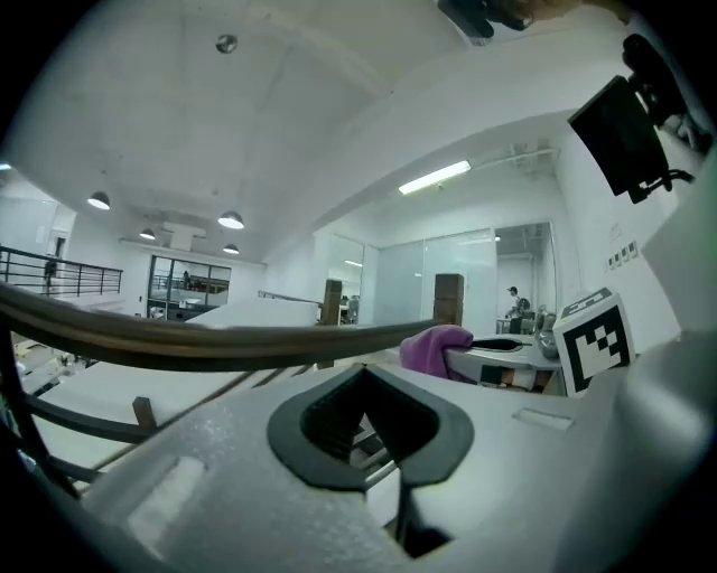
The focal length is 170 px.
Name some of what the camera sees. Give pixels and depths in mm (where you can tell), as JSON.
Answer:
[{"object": "rail", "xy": [169, 343]}, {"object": "cloth", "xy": [435, 347], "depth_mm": 182}]

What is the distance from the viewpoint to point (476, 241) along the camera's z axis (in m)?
2.308

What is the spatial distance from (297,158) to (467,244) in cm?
334.2

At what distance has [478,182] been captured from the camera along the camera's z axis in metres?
2.266

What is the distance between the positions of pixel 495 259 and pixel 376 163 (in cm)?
209.4

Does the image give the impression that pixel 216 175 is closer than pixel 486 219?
No

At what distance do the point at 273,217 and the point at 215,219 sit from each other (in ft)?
6.951

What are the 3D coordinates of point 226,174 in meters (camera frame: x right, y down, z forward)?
(-2.820, -2.307, 2.692)

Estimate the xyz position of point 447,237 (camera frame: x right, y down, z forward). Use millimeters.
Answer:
(1534, -765, 2693)

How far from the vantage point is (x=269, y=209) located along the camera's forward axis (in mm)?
4178

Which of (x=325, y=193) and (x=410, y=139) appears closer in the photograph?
(x=410, y=139)

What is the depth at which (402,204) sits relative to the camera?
3.479 metres

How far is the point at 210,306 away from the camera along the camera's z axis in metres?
5.217

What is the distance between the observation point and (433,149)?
36.81 inches

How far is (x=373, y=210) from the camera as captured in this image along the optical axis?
153.55 inches

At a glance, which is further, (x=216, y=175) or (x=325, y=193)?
(x=216, y=175)

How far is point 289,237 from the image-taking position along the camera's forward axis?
3153 mm

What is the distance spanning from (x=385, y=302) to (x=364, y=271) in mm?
823
